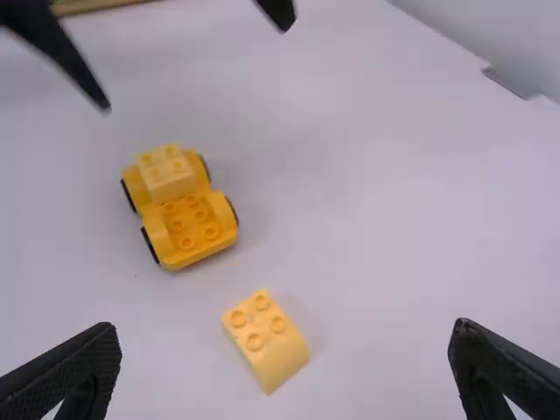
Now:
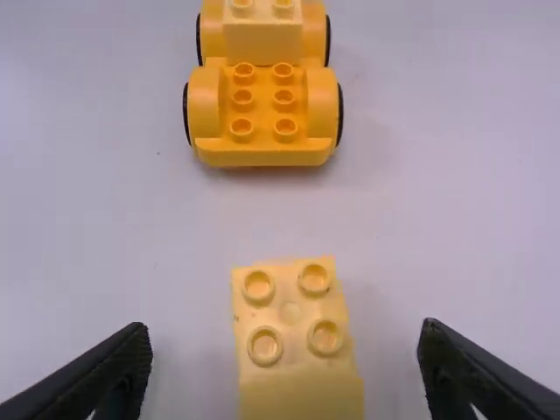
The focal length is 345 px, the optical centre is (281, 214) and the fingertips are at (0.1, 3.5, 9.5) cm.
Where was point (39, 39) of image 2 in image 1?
out of view
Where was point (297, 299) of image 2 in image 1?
[257, 314]
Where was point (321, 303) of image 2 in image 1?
[268, 311]
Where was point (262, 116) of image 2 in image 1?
[194, 232]
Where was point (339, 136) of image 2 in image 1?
[237, 224]
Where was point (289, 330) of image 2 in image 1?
[260, 329]
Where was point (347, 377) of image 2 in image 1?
[296, 337]
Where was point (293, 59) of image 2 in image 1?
[193, 190]
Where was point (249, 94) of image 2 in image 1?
[181, 222]
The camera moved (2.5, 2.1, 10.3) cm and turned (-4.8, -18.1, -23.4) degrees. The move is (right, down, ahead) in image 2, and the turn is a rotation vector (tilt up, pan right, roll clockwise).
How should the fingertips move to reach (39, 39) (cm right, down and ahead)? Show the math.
In image 1: out of view, so can't triangulate
Estimated depth ~ 18.6 cm
Right of the camera ~ -13.2 cm
Down from the camera ~ -9.5 cm
Offset = (right, down, depth) - fingertips = (-13.2, -9.5, 18.6) - (0.1, 3.5, 9.5) = (-13.3, -13.0, 9.1) cm
Would closing now pinch that exact spot? no
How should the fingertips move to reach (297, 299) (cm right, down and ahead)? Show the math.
In image 1: (257, 314)
Lens distortion: small
With the camera's turn undone = (257, 314) rotated by (4.8, 18.1, 23.4) degrees = (332, 289)
Disparity in x = 332 - 297 = 35 px
Pixels from centre = 332 - 281 = 51 px
Depth = (focal length * move right - pixels from centre * move ahead) / disparity = (345 * 2.5 - 51 * 10.3) / 35 = (862.5 - 525.3) / 35 = 337.2 / 35 = 9.6 cm
Right of the camera = (x - centre x) * depth / focal length = (297 - 281) * 9.6 / 345 = 0.4 cm
Down from the camera = (y - centre y) * depth / focal length = (299 - 214) * 9.6 / 345 = 2.4 cm
Offset = (right, down, depth) - fingertips = (0.4, 2.4, 9.6) - (0.1, 3.5, 9.5) = (0.3, -1.1, 0.1) cm
Would closing now pinch that exact spot? maybe
